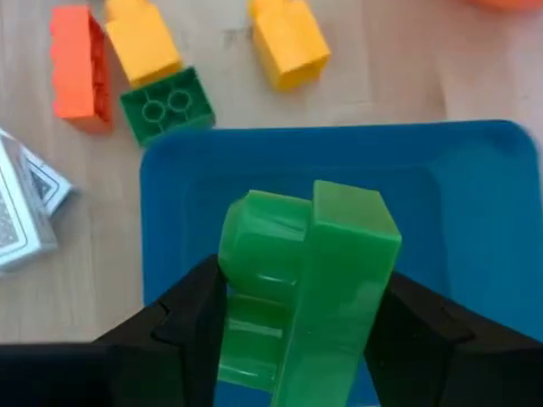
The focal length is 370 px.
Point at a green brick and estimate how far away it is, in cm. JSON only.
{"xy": [166, 106], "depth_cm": 21.0}
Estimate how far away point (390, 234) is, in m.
0.074
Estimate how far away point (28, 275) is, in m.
0.217
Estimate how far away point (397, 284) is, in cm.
8.1
